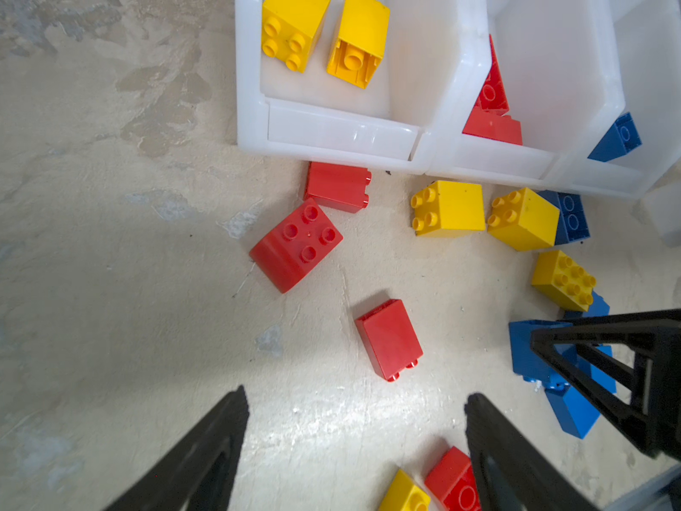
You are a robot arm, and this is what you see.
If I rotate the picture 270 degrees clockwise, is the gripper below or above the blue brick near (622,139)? below
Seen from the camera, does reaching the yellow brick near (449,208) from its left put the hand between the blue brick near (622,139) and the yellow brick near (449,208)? no
